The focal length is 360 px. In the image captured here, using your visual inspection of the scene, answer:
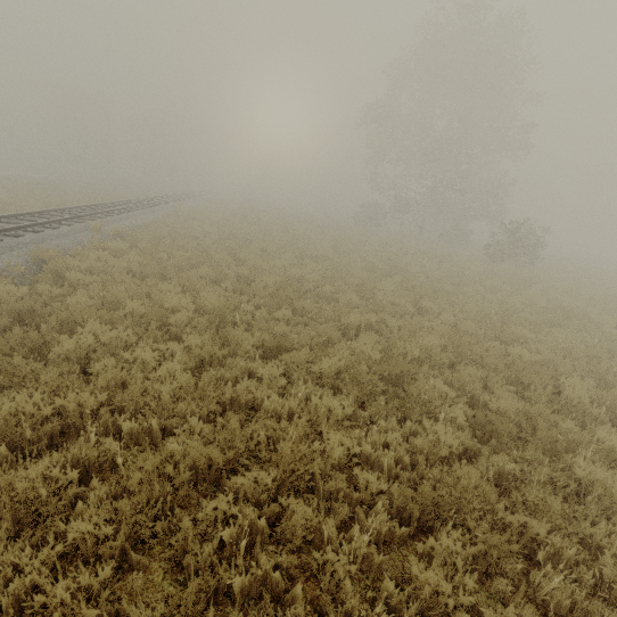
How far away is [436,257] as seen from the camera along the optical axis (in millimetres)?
21573

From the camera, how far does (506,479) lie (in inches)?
194

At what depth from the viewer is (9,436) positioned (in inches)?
151

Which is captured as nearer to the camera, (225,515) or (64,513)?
(64,513)

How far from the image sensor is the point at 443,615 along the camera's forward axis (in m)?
3.21

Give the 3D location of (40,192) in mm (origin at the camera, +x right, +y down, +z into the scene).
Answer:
(-18687, -8023, 24704)

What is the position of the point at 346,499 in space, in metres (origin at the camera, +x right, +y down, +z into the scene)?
(0.44, 2.22, 4.21)

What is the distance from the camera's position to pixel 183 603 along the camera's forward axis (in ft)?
8.14

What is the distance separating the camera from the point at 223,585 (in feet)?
9.60

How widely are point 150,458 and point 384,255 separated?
1836 centimetres

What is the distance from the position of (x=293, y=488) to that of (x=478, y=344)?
6.07 m

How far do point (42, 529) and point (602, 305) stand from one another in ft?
66.3

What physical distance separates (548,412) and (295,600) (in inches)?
198

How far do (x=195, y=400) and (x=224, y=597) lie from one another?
2.65m

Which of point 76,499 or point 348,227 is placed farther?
point 348,227

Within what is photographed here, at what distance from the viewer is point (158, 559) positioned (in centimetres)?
322

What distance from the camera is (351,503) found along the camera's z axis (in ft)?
13.8

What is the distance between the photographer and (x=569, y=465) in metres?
5.13

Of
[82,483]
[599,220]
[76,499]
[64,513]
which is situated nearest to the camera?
[64,513]

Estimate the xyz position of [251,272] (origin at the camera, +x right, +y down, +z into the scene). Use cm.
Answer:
(-190, -116, 1184)

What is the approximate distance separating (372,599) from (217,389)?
10.3 feet

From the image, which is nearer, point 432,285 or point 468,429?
point 468,429

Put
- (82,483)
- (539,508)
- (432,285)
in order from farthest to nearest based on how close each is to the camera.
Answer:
(432,285) → (539,508) → (82,483)
